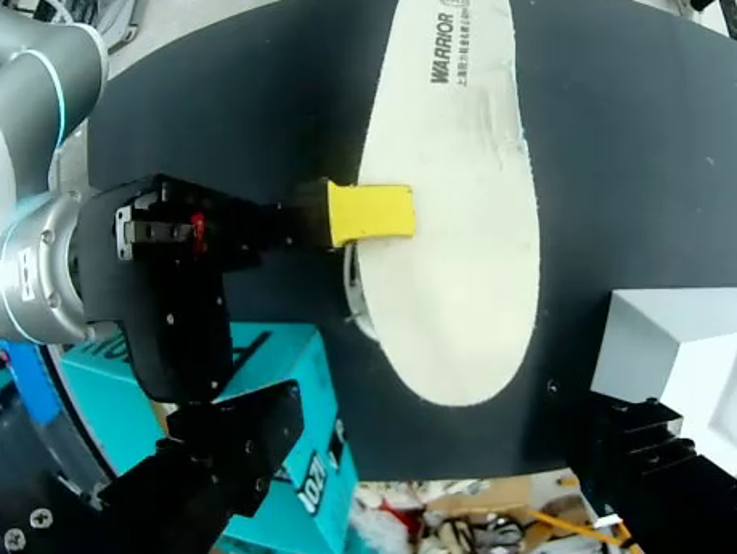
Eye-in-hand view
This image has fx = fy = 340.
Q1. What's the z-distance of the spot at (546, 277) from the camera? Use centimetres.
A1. 33.9 cm.

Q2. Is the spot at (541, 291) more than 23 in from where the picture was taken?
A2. No.

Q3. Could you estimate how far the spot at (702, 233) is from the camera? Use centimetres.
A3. 27.7 cm.

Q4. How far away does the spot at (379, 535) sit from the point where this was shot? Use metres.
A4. 1.275 m.

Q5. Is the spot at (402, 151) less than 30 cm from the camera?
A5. Yes.

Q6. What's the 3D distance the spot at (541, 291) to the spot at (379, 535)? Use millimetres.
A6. 1539 mm.

